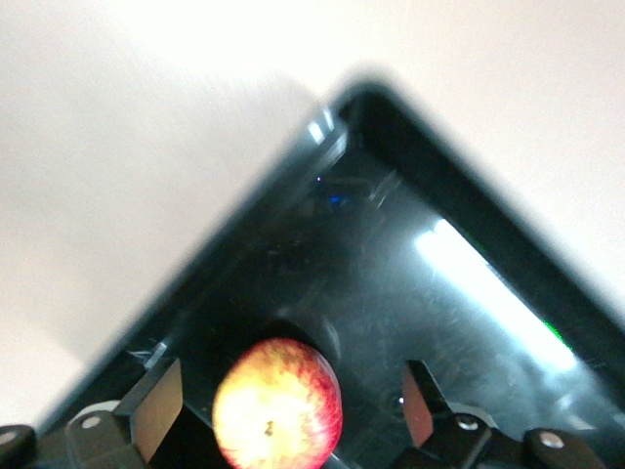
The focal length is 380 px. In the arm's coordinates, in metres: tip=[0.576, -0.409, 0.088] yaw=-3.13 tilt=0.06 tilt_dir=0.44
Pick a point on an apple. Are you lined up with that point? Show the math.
Apple: pixel (278, 403)
Where the gripper would land: (307, 315)
Offset right in the picture ≈ -0.011 m
Offset up in the picture ≈ -0.027 m
Picture right, in the arm's axes = (cos(yaw), sin(yaw)) = (cos(-3.13), sin(-3.13)) = (-1.000, -0.012)
Picture up, in the arm's axes = (-sin(yaw), cos(yaw)) = (0.012, -1.000)
Move = offset right × picture right + offset up × picture up = -0.011 × (-1.000, -0.012) + (-0.027) × (0.012, -1.000) = (0.011, 0.027) m
New position = tip + move = (0.576, -0.409) + (0.011, 0.027) = (0.587, -0.382) m
Distance to move = √(0.011² + 0.027²) = 0.029 m
Lined up (within 0.02 m)? 0.029 ≥ 0.02, so no
